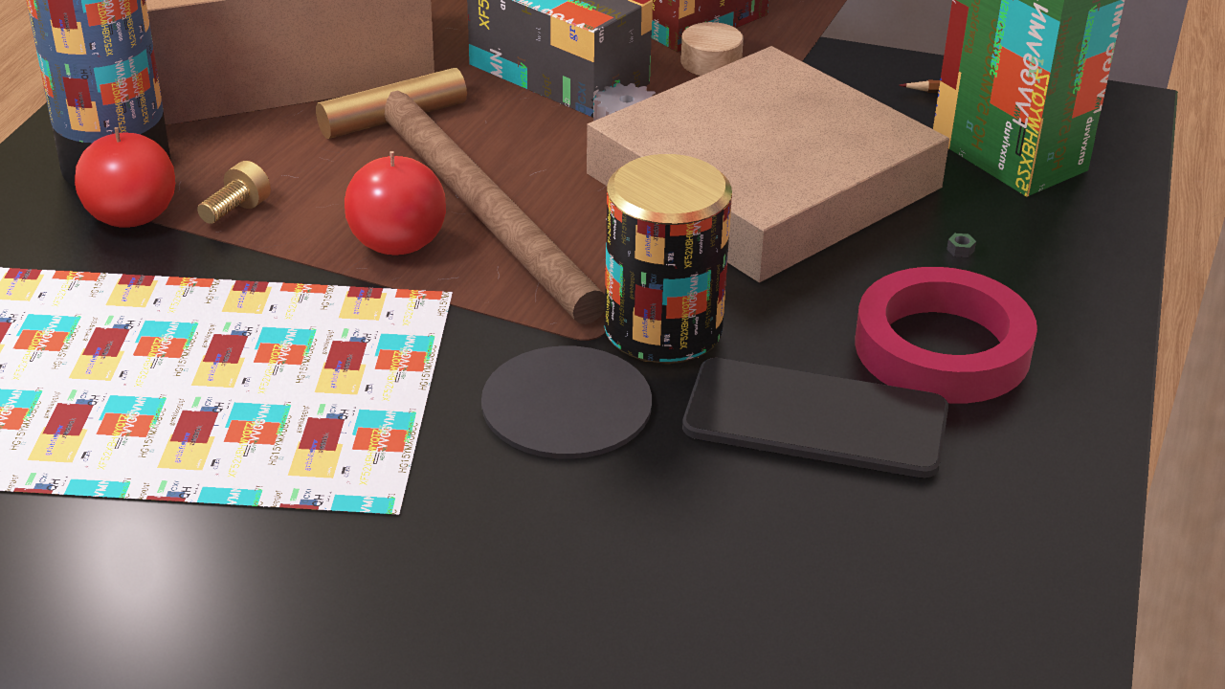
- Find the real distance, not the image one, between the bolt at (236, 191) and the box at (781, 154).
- 14.6 inches
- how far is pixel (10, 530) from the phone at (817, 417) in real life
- 18.0 inches
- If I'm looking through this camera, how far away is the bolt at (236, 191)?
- 46.6 inches
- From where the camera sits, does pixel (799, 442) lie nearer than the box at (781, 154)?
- yes
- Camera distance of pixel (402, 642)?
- 35.1 inches
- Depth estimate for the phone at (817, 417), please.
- 40.4 inches
